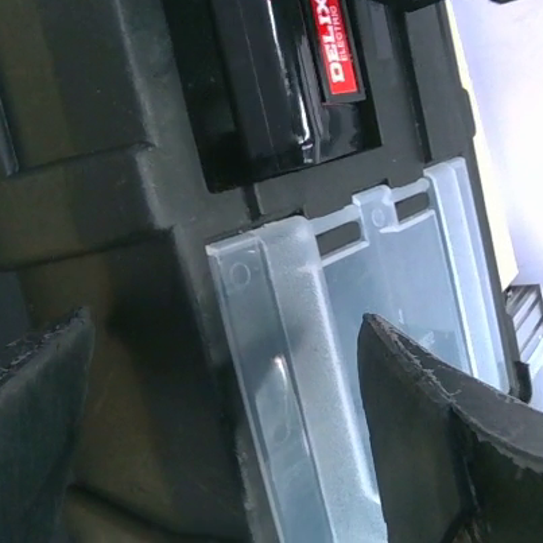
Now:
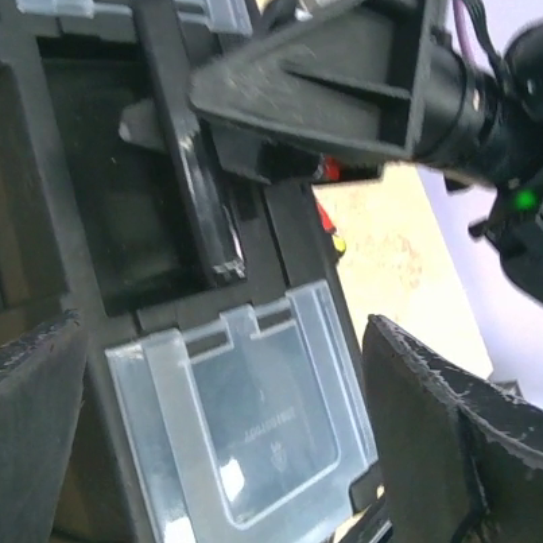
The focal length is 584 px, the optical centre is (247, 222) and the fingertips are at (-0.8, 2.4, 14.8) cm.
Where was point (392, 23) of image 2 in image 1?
out of view
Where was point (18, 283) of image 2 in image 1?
[49, 129]
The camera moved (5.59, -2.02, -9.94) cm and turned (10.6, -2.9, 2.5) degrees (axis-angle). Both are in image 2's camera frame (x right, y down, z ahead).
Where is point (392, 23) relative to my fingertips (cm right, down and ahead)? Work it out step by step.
Same point in image 1: out of view, so can't triangulate
Depth by eye ≈ 21.7 cm
Right of the camera = (x - centre x) * depth / focal length = (392 - 247) * 21.7 / 584 = 5.4 cm
Down from the camera = (y - centre y) * depth / focal length = (23 - 222) * 21.7 / 584 = -7.4 cm
From the fingertips = (right, down, depth) - fingertips = (5.4, -7.4, 21.7) - (-0.8, 2.4, 14.8) = (6.2, -9.8, 6.9) cm
Between the fingers? no
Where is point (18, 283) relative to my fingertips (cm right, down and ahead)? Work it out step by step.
Same point in image 1: (49, 129)
Lens distortion: small
With the camera's turn undone = (49, 129) rotated by (-10.6, 2.9, -2.5) degrees = (82, 246)
Parallax in x = 82 - 18 = 64 px
Pixels from centre = 82 - 247 = -165 px
Depth = (focal length * move right - pixels from centre * move ahead) / parallax = (584 * 5.59 - (-165) * (-9.94)) / 64 = (3264.56 - 1640.1) / 64 = 1624.46 / 64 = 25.4 cm
Right of the camera = (x - centre x) * depth / focal length = (18 - 247) * 25.4 / 584 = -10.0 cm
Down from the camera = (y - centre y) * depth / focal length = (283 - 222) * 25.4 / 584 = 2.7 cm
From the fingertips = (right, down, depth) - fingertips = (-10.0, 2.7, 25.4) - (-0.8, 2.4, 14.8) = (-9.2, 0.3, 10.6) cm
Between the fingers? no
